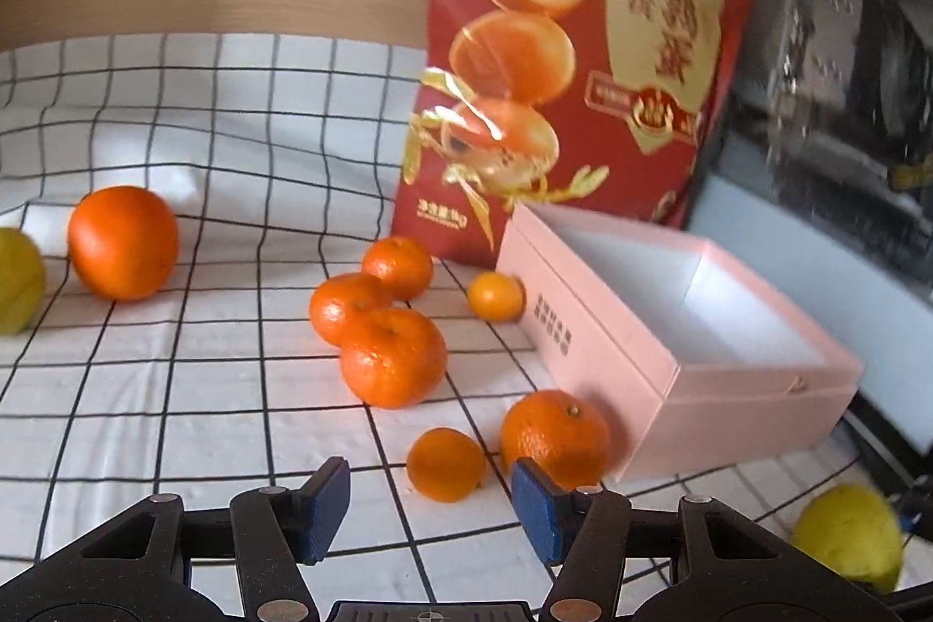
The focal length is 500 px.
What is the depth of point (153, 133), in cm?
29.7
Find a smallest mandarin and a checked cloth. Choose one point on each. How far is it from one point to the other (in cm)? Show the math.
Smallest mandarin: pixel (445, 465), depth ≈ 18.7 cm
Checked cloth: pixel (162, 388), depth ≈ 21.5 cm
Difference across the image ≈ 13.7 cm
Depth difference = 21.5 - 18.7 = 2.8 cm
Straight-line distance = √(difference across the image² + depth difference²) = √(13.7² + 2.8²) = 14.0 cm
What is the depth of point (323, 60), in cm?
34.8
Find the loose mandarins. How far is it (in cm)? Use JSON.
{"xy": [392, 356], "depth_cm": 21.3}
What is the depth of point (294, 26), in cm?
32.8
